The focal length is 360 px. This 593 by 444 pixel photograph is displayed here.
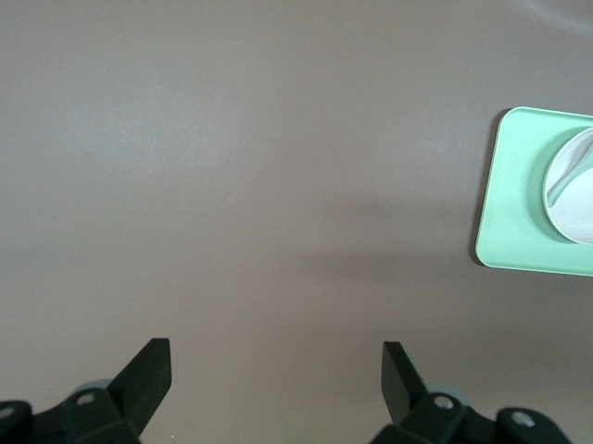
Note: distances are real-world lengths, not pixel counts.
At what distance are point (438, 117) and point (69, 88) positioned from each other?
1.848ft

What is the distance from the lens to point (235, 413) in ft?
2.043

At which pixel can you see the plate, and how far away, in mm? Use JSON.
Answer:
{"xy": [576, 199], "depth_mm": 597}

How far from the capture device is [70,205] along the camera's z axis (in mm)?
549

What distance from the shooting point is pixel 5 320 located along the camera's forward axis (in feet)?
1.866

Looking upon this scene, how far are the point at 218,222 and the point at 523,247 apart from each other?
1.696 ft

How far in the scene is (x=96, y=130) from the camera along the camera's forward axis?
53.5 centimetres

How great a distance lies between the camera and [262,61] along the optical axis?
53.7cm

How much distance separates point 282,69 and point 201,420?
1.964ft

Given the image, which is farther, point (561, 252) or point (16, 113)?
point (561, 252)

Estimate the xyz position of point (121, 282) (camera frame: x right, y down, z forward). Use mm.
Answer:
(-285, 91, 573)

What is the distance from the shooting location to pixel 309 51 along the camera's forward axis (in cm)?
54.0

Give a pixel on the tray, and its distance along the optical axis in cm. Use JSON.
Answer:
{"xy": [519, 213], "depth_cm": 60.3}

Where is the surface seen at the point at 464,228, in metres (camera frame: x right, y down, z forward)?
(0.278, 0.005, 0.602)

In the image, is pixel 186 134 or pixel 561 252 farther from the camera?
pixel 561 252

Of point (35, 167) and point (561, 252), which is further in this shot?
point (561, 252)

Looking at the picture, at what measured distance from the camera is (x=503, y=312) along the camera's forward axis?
63.1 centimetres

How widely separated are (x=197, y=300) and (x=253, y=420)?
9.46 inches

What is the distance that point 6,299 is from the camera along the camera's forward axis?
1.850ft
